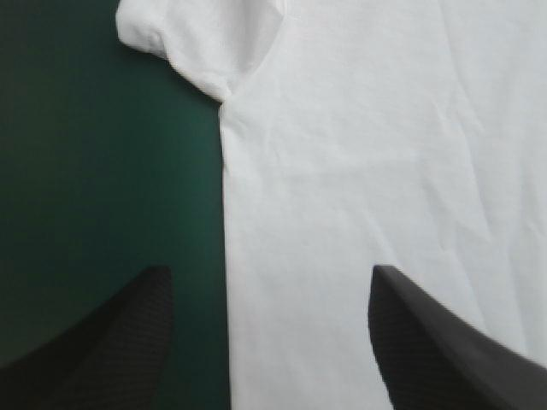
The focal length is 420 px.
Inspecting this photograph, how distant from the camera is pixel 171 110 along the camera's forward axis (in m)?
0.21

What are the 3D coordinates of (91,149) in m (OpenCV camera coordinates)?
(-0.083, -0.016, 0.198)

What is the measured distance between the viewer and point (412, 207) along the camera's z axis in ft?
0.66

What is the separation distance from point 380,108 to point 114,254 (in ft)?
0.48

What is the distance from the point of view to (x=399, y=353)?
9.7cm

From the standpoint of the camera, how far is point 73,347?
0.08 m

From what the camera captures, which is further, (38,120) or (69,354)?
(38,120)

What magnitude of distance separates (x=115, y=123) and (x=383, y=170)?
5.14 inches

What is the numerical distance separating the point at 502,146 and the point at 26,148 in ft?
0.75

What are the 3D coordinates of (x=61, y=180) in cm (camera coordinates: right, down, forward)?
(-9.4, -0.1, 19.3)

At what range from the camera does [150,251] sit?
187 millimetres

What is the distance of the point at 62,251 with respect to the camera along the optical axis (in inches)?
7.26

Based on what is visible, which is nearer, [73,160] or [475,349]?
[475,349]

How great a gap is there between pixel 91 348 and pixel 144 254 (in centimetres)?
11.3

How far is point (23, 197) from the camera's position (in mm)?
189

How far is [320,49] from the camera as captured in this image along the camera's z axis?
22.2 centimetres

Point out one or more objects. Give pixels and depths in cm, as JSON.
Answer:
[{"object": "sleeve", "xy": [205, 43], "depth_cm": 21.2}]
